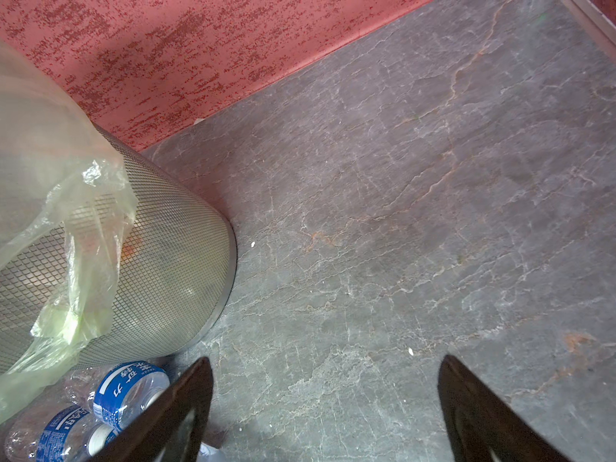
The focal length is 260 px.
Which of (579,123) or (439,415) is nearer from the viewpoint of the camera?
(439,415)

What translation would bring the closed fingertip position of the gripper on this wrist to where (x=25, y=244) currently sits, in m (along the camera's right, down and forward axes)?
(-0.165, -0.041, 0.063)

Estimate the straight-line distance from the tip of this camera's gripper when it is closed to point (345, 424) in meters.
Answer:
0.206

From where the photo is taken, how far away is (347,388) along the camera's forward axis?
0.263m

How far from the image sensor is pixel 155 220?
0.269m

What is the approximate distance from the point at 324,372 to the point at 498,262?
202 millimetres

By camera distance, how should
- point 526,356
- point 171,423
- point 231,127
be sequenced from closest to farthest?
point 171,423, point 526,356, point 231,127

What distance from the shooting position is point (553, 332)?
208 millimetres

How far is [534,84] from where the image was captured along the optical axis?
275mm

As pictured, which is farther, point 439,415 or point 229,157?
point 229,157

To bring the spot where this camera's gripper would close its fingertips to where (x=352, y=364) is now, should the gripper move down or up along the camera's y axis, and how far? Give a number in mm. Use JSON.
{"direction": "down", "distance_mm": 80}

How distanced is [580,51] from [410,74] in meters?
0.180

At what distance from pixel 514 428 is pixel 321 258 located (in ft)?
0.860

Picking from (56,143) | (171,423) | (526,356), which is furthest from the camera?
(526,356)

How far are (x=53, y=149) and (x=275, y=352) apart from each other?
0.256m

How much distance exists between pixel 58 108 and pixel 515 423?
0.284m

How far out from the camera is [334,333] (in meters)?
0.285

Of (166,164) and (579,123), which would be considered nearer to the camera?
(579,123)

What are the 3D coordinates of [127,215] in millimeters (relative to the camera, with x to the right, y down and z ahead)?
(-148, -13, 222)

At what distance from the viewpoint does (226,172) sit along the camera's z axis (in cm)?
44.3

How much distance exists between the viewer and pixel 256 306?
33.7cm

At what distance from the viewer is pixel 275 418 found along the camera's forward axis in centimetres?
28.4

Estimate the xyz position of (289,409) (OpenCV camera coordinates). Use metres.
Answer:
(-0.018, 0.176, 0.280)

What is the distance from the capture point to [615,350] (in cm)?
19.0

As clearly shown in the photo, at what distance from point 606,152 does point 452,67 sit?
0.618 ft

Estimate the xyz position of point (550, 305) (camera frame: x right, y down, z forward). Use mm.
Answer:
(210, 60, 214)

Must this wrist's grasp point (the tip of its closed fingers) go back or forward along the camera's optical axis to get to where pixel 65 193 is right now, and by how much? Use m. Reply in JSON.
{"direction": "forward", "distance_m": 0.075}
